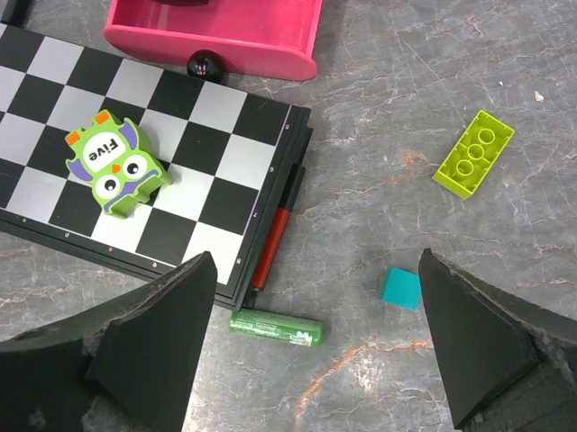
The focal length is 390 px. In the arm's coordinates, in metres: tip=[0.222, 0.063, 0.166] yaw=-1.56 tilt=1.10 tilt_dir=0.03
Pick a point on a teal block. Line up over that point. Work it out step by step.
Teal block: at (401, 288)
Spot straight below the gripper: (326, 282)
Error right in the picture ≈ 0.055 m
Error up in the picture ≈ -0.006 m
Picture right, in the arm's axes = (cos(yaw), sin(yaw)) = (cos(-1.56), sin(-1.56)) = (0.011, -1.000)
Picture up, in the arm's axes = (-sin(yaw), cos(yaw)) = (1.000, 0.011)
Move = error right × picture right + error up × picture up = 0.055 × (0.011, -1.000) + (-0.006) × (1.000, 0.011) = (-0.005, -0.055) m
Target = tip + move = (0.222, 0.063) + (-0.005, -0.055) = (0.217, 0.008) m
Length of the move = √((-0.005)² + (-0.055)²) = 0.055 m
Already lined up (within 0.02 m)? 0.055 ≥ 0.02, so no
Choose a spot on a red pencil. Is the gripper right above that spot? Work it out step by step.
Red pencil: at (272, 245)
Spot straight below the gripper: (326, 282)
Error right in the picture ≈ -0.040 m
Error up in the picture ≈ 0.026 m
Picture right, in the arm's axes = (cos(yaw), sin(yaw)) = (cos(-1.56), sin(-1.56)) = (0.011, -1.000)
Picture up, in the arm's axes = (-sin(yaw), cos(yaw)) = (1.000, 0.011)
Move = error right × picture right + error up × picture up = -0.040 × (0.011, -1.000) + 0.026 × (1.000, 0.011) = (0.026, 0.040) m
Target = tip + move = (0.222, 0.063) + (0.026, 0.040) = (0.248, 0.103) m
Length of the move = √(0.026² + 0.040²) = 0.048 m
Lined up (within 0.02 m)? 0.048 ≥ 0.02, so no
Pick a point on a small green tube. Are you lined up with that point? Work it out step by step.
Small green tube: at (277, 327)
Spot straight below the gripper: (326, 282)
Error right in the picture ≈ -0.035 m
Error up in the picture ≈ -0.034 m
Picture right, in the arm's axes = (cos(yaw), sin(yaw)) = (cos(-1.56), sin(-1.56)) = (0.011, -1.000)
Picture up, in the arm's axes = (-sin(yaw), cos(yaw)) = (1.000, 0.011)
Move = error right × picture right + error up × picture up = -0.035 × (0.011, -1.000) + (-0.034) × (1.000, 0.011) = (-0.034, 0.035) m
Target = tip + move = (0.222, 0.063) + (-0.034, 0.035) = (0.188, 0.098) m
Length of the move = √((-0.034)² + 0.035²) = 0.049 m
Lined up (within 0.02 m)? 0.049 ≥ 0.02, so no
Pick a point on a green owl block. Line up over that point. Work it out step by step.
Green owl block: at (116, 165)
Spot straight below the gripper: (326, 282)
Error right in the picture ≈ -0.145 m
Error up in the picture ≈ 0.078 m
Picture right, in the arm's axes = (cos(yaw), sin(yaw)) = (cos(-1.56), sin(-1.56)) = (0.011, -1.000)
Picture up, in the arm's axes = (-sin(yaw), cos(yaw)) = (1.000, 0.011)
Move = error right × picture right + error up × picture up = -0.145 × (0.011, -1.000) + 0.078 × (1.000, 0.011) = (0.076, 0.146) m
Target = tip + move = (0.222, 0.063) + (0.076, 0.146) = (0.298, 0.209) m
Length of the move = √(0.076² + 0.146²) = 0.165 m
Already lined up (within 0.02 m)? 0.165 ≥ 0.02, so no
